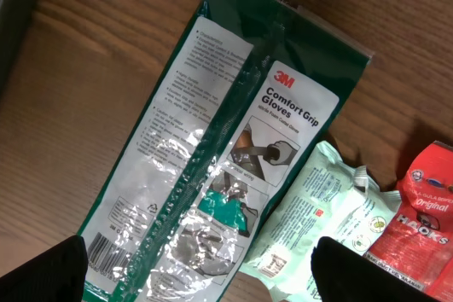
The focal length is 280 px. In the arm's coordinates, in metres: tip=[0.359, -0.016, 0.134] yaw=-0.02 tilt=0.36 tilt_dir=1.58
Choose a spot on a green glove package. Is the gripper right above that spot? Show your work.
Green glove package: pixel (262, 72)
Spot straight below the gripper: (197, 180)
Gap right in the picture ≈ 0.048 m
Gap up in the picture ≈ 0.085 m
Picture right, in the arm's axes = (cos(yaw), sin(yaw)) = (cos(-0.02), sin(-0.02)) = (1.000, -0.020)
Picture up, in the arm's axes = (-sin(yaw), cos(yaw)) = (0.020, 1.000)
Move = gap right × picture right + gap up × picture up = 0.048 × (1.000, -0.020) + 0.085 × (0.020, 1.000) = (0.050, 0.084) m
Target = tip + move = (0.359, -0.016) + (0.050, 0.084) = (0.409, 0.068) m
Distance to move = √(0.050² + 0.084²) = 0.098 m
Lined up (within 0.02 m)? 0.098 ≥ 0.02, so no
